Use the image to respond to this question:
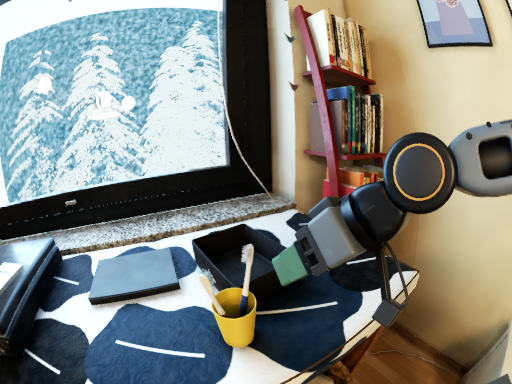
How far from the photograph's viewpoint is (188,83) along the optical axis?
22.421ft

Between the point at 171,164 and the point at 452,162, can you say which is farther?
the point at 171,164

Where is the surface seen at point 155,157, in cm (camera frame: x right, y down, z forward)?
(-353.4, -121.3, 670.6)

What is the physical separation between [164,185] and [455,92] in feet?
4.45

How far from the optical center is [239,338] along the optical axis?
0.29m

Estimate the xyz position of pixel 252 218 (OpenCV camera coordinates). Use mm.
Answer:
(-15, 113, 883)

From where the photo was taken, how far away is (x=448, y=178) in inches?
4.42

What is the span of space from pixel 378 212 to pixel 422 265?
1038mm

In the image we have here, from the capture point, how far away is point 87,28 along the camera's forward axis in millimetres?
6776

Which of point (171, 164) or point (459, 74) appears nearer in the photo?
point (459, 74)

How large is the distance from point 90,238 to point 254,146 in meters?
0.87

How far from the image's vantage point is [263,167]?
3.618 feet

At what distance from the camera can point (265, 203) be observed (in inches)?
38.90

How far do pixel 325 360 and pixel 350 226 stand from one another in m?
0.28

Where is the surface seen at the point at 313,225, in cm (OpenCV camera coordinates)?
(5.7, 3.3, 20.1)

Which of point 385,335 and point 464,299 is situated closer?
point 464,299

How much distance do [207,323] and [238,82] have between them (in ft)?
3.15

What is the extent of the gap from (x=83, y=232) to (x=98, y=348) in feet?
2.04

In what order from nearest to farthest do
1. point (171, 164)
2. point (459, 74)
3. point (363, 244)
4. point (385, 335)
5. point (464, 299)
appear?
1. point (363, 244)
2. point (459, 74)
3. point (464, 299)
4. point (385, 335)
5. point (171, 164)

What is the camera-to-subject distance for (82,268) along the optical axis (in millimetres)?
478

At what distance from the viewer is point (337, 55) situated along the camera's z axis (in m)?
0.69

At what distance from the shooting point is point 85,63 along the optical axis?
15.030 ft

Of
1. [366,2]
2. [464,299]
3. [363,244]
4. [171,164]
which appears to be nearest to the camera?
[363,244]
